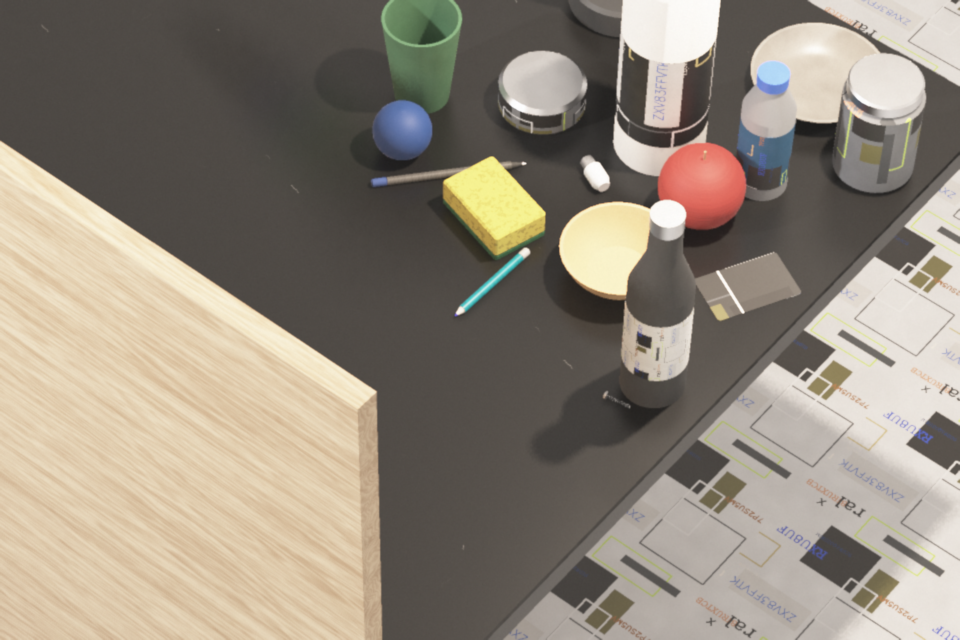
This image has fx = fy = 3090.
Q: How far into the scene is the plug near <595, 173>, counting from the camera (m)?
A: 2.92 m
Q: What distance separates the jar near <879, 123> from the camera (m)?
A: 2.85 m
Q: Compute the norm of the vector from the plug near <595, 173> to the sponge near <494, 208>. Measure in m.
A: 0.11 m
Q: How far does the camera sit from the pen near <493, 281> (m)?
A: 2.85 m
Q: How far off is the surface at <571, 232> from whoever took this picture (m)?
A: 2.86 m
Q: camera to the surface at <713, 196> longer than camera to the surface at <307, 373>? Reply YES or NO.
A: YES
